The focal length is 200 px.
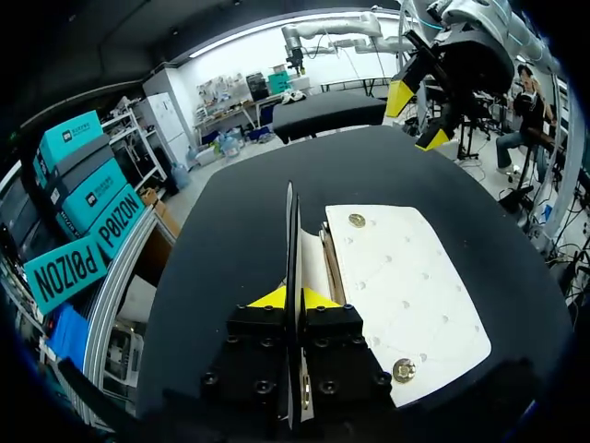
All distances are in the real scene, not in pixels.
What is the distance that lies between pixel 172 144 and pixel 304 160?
4.026m

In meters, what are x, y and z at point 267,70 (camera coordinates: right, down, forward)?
(-0.651, -3.599, 3.685)

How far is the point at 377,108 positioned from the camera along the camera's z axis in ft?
3.008

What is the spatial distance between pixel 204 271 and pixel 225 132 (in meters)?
4.333

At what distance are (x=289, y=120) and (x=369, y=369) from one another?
113.4cm

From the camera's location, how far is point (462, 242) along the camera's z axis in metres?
0.205

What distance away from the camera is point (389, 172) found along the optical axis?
14.81 inches

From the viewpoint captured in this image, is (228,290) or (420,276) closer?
(420,276)

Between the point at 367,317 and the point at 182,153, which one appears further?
the point at 182,153

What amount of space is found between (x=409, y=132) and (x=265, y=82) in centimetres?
354.1

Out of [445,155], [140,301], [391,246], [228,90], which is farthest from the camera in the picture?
[228,90]

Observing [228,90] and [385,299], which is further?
[228,90]

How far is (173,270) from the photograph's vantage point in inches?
13.02

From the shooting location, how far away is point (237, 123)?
13.403 ft

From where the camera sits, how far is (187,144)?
3840mm

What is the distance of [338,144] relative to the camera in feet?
1.805

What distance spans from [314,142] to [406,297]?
0.586 meters

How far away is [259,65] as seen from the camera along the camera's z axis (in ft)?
11.833

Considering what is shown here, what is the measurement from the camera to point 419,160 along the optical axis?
0.383 meters

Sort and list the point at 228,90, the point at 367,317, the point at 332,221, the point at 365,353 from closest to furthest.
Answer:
the point at 365,353, the point at 367,317, the point at 332,221, the point at 228,90

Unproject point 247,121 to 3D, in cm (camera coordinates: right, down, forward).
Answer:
(-110.6, -229.8, 407.3)

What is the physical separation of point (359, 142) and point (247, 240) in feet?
1.395

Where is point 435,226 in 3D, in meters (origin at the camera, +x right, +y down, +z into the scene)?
(0.215, 0.011, 0.242)
